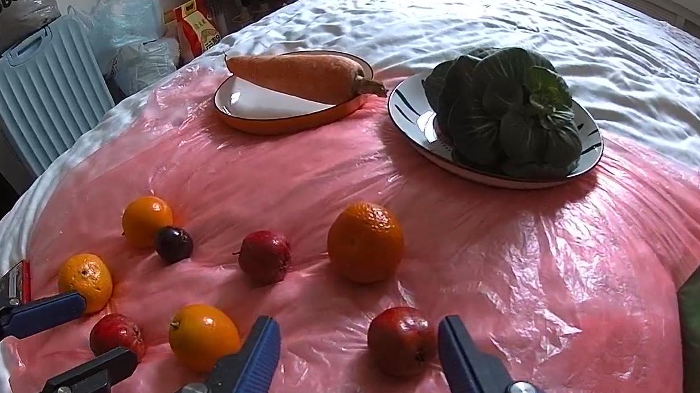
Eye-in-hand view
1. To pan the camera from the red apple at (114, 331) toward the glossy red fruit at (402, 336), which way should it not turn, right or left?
Left.
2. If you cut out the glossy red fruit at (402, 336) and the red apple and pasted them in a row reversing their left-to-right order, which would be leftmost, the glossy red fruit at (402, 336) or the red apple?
The glossy red fruit.
